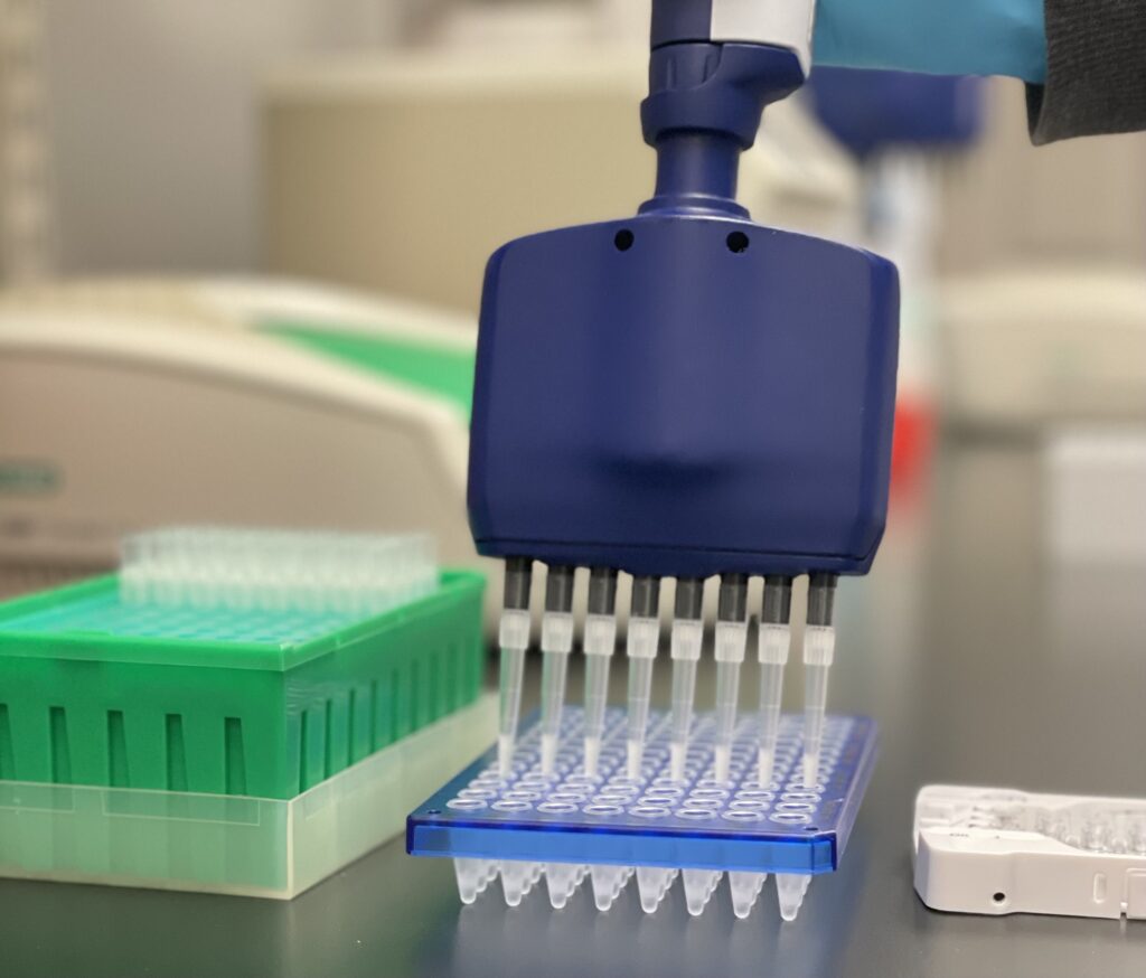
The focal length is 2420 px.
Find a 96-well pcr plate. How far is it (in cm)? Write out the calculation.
Location: (651, 817)
Edges: (407, 830), (861, 799)
Span in the image = √((861 − 407)² + (830 − 799)²) = 455 px
True span ≈ 9.4 cm
Distance from the camera = focal length × true span ÷ span in the image = 2420 × 9.4 ÷ 455 = 50.0 cm
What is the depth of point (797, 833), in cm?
48.1
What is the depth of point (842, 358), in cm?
49.8
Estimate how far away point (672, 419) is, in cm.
49.5
